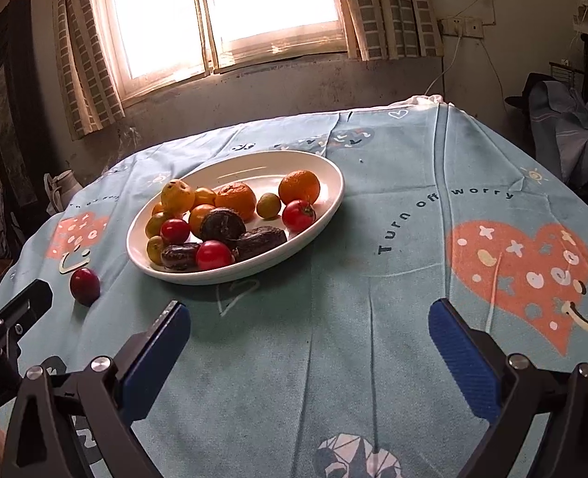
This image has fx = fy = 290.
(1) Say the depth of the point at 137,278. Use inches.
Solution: 10.8 inches or so.
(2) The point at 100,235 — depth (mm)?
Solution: The point at 100,235 sits about 356 millimetres away.
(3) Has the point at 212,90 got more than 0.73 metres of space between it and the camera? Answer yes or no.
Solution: Yes
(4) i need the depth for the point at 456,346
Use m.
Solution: I'd estimate 0.081 metres.
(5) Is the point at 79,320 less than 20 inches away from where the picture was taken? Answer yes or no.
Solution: Yes
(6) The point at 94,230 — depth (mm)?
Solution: Estimated at 370 millimetres.
